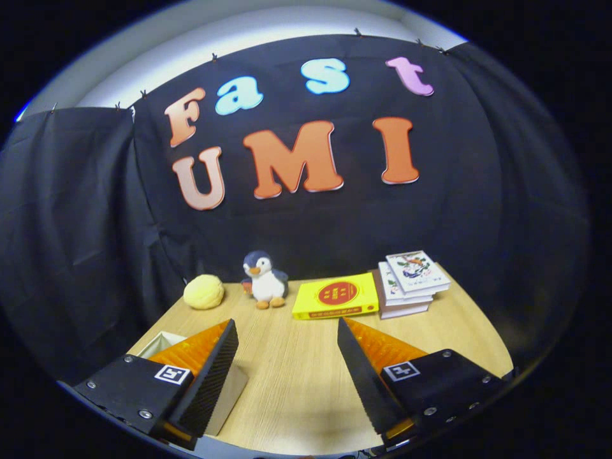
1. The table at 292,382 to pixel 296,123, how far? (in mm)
957
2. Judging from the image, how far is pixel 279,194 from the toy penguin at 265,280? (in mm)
392
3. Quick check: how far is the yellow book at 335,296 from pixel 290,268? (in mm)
353
